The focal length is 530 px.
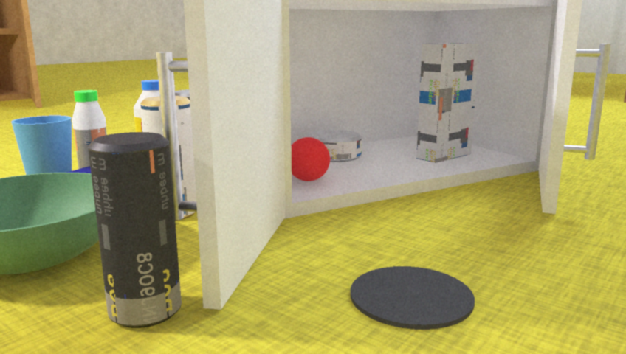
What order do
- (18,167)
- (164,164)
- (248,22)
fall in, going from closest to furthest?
(164,164) < (248,22) < (18,167)

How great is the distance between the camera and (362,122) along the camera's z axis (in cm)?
91.3

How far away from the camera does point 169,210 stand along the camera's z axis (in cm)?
37.3

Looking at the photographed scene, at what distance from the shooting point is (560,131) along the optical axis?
1.903ft

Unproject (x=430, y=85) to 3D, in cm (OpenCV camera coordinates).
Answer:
(16.8, -13.2, 76.2)

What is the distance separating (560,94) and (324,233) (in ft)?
0.967

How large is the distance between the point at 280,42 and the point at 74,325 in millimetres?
323

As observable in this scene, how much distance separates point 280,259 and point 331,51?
457mm

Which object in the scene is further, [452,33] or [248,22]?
[452,33]

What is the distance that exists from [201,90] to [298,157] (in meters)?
0.308

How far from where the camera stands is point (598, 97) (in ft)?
1.902

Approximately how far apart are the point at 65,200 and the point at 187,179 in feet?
0.424

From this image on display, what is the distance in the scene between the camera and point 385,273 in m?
0.455

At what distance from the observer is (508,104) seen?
0.821 metres

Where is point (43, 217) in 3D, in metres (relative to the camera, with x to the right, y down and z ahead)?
(-0.284, 0.042, 0.558)

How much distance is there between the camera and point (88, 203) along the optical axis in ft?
1.843

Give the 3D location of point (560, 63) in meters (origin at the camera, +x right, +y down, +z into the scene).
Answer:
(0.263, -0.121, 0.563)

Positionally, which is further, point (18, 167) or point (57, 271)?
point (18, 167)

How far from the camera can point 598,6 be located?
8.283 ft

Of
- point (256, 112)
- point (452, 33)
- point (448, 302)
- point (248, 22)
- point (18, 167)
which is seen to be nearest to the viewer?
point (448, 302)

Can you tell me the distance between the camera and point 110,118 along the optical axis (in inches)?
50.85

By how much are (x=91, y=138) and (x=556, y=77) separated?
59.9 cm

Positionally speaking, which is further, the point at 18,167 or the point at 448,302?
the point at 18,167
